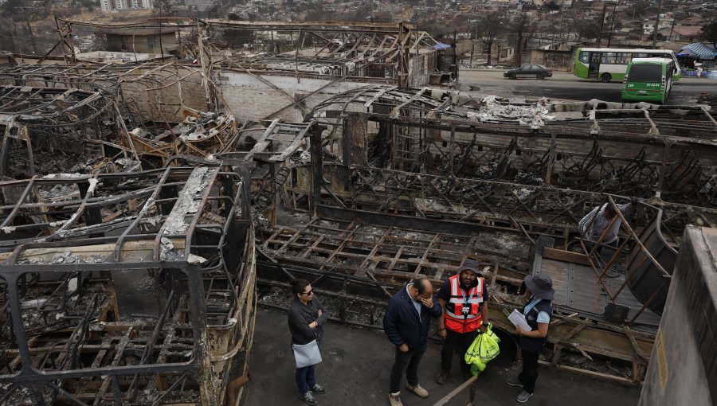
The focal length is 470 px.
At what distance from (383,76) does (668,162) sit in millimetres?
12499

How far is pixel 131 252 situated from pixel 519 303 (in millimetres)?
5380

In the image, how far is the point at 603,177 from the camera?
1273cm

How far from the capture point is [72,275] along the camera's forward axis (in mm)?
6953

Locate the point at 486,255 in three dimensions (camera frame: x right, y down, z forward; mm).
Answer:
(2423, 989, 8867)

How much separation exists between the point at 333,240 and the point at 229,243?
8.76 ft

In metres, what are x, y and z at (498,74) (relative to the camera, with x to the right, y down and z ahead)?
(9.97, -9.18, 33.38)

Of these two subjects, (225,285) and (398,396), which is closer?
(398,396)

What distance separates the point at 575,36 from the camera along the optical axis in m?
49.6

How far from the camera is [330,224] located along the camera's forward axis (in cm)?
1087

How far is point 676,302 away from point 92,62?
23.9 meters

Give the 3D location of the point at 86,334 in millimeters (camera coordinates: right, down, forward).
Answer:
(-3539, 1715, 6086)

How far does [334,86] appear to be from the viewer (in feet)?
60.2

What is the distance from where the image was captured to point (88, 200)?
5.31 meters

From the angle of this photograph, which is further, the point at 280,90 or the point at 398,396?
the point at 280,90

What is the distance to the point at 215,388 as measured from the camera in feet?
15.9

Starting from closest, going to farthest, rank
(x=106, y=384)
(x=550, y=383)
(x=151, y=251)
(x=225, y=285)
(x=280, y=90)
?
1. (x=151, y=251)
2. (x=106, y=384)
3. (x=550, y=383)
4. (x=225, y=285)
5. (x=280, y=90)

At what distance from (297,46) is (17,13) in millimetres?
59127

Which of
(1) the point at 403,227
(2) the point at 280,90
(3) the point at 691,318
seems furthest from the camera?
(2) the point at 280,90

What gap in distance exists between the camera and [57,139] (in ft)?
39.0

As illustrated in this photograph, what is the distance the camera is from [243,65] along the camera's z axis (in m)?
20.4

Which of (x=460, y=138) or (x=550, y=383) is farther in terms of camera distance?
(x=460, y=138)

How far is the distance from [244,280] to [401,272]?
3.20 m
